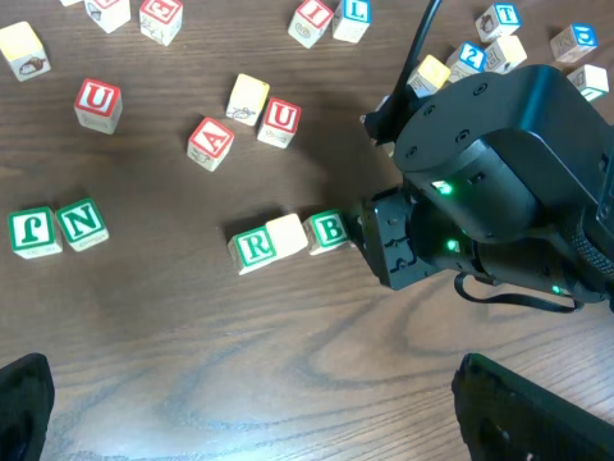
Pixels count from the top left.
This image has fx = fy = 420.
[INFO] the green-lettered block at (81, 222) sideways correction: Left 12.8 cm.
[INFO] claw tip to the pale block at (251, 90) distance: 32.4 cm.
[INFO] remaining gripper advance to the green-lettered block at (81, 222): 21.6 cm.
